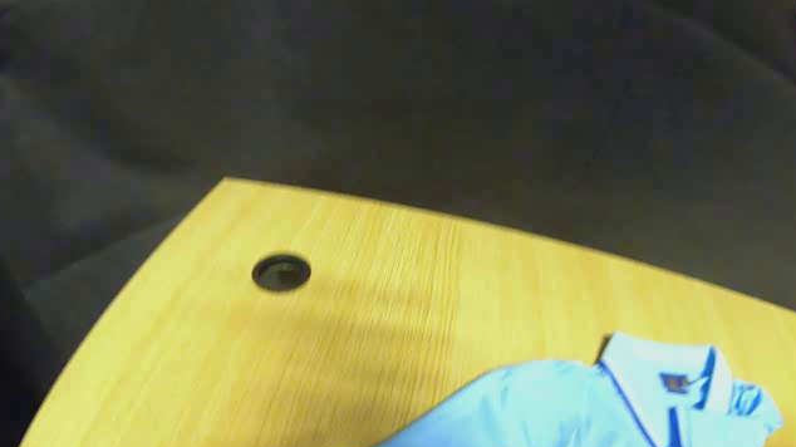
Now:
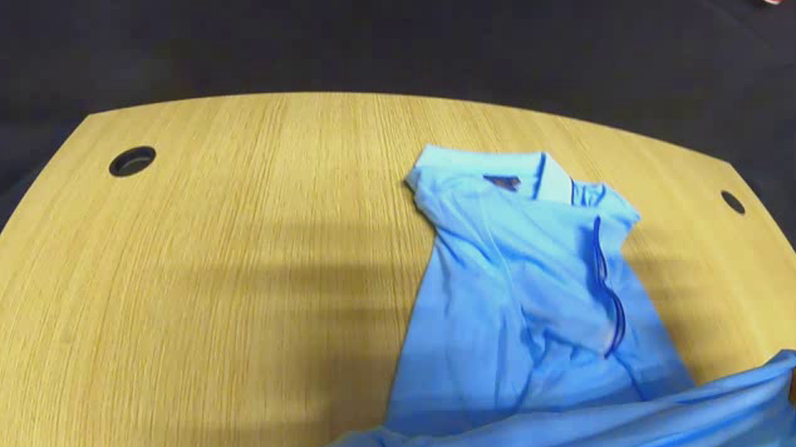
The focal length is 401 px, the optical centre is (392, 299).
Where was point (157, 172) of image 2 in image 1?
[314, 300]
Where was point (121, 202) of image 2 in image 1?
[268, 331]
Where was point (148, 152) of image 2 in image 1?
[301, 264]
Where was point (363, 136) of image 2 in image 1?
[551, 303]
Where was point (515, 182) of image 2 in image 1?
[685, 382]
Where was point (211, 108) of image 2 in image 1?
[377, 221]
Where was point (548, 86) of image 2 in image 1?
[722, 258]
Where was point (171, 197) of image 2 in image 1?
[332, 344]
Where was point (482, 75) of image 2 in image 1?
[669, 242]
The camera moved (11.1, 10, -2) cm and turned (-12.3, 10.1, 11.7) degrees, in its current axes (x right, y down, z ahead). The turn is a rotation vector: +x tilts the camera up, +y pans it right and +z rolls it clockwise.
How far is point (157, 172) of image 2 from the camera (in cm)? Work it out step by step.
Match in image 1: (314, 300)
Lens distortion: too large to triangulate
Estimated depth ≈ 35.7 cm
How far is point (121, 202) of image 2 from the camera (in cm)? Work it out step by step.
Match in image 1: (268, 331)
Lens distortion: too large to triangulate
Estimated depth ≈ 32.7 cm
